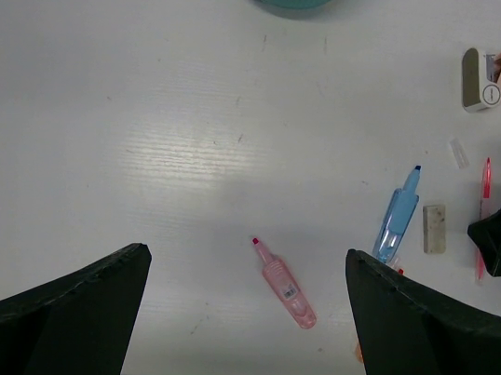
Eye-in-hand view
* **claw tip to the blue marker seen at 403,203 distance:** 29.5 cm
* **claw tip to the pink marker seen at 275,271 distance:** 24.8 cm
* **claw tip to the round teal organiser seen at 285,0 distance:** 29.3 cm
